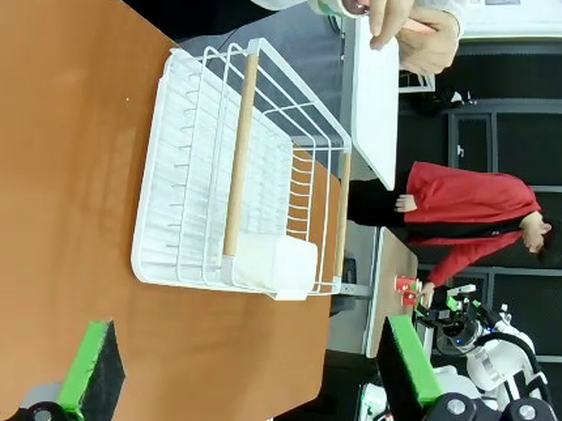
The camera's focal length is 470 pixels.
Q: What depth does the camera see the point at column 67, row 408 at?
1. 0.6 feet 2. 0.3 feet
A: 2.
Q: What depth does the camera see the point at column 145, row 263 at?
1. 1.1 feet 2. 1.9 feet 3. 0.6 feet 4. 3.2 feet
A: 2.
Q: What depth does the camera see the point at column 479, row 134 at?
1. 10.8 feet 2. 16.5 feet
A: 2.
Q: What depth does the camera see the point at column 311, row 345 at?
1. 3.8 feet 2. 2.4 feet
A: 1.
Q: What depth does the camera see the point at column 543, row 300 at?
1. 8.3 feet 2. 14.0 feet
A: 2.
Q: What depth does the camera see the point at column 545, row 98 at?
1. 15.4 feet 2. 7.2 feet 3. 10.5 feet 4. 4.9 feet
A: 1.
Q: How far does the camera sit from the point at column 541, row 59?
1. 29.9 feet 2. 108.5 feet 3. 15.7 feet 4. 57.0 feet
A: 3.
